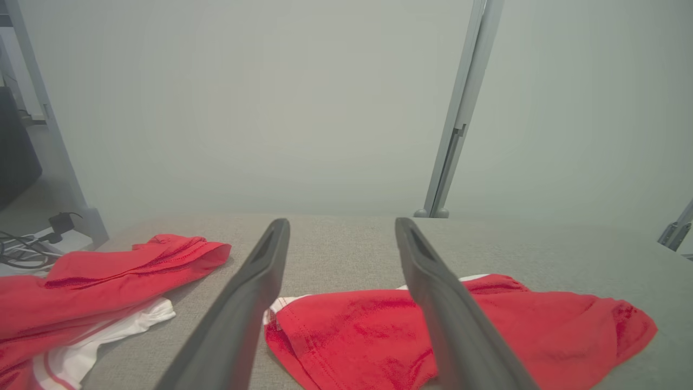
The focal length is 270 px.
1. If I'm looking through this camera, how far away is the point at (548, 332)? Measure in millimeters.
~247mm
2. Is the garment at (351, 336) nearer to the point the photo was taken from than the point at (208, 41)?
Yes
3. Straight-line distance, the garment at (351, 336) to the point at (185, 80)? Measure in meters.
~0.648m
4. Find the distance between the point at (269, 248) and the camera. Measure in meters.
~0.088m
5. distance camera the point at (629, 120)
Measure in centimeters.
~73.5cm
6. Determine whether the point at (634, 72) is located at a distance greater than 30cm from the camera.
Yes
